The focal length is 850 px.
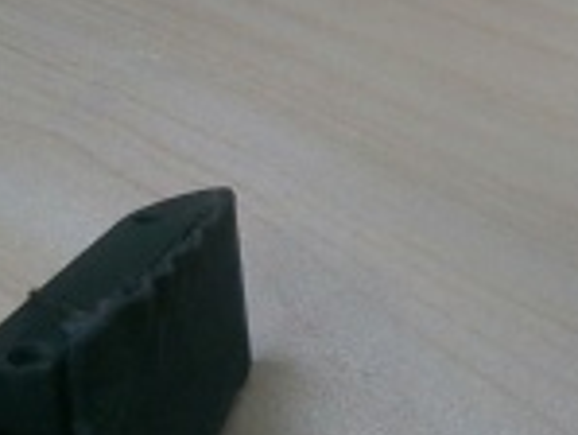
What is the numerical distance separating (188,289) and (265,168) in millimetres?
50

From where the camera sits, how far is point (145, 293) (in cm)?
7.4

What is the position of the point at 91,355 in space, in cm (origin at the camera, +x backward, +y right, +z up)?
(-6.7, -1.4, -1.0)

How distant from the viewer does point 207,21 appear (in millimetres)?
151

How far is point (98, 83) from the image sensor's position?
0.15 meters

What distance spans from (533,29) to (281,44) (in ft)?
0.14

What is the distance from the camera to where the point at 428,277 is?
0.366 ft

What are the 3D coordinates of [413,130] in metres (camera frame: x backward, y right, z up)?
(-0.127, 0.019, 0.013)

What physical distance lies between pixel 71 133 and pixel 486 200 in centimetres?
6.5

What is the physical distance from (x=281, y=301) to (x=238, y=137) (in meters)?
0.03

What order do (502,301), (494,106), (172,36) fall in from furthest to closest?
(172,36) > (494,106) > (502,301)

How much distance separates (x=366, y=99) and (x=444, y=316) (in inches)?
1.61

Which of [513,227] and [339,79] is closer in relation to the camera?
[513,227]

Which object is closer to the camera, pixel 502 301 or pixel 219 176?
pixel 502 301

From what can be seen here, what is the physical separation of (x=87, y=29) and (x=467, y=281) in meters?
0.08

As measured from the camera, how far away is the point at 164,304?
76 millimetres

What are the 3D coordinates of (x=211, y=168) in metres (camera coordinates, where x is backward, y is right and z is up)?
(-0.130, -0.011, 0.007)

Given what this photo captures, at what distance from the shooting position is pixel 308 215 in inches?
4.78

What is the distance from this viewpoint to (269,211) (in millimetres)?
123

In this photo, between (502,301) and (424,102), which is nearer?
(502,301)

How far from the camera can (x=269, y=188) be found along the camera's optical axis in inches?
4.95

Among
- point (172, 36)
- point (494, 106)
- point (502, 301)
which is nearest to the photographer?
point (502, 301)

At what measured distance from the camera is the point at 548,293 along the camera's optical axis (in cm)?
10.6
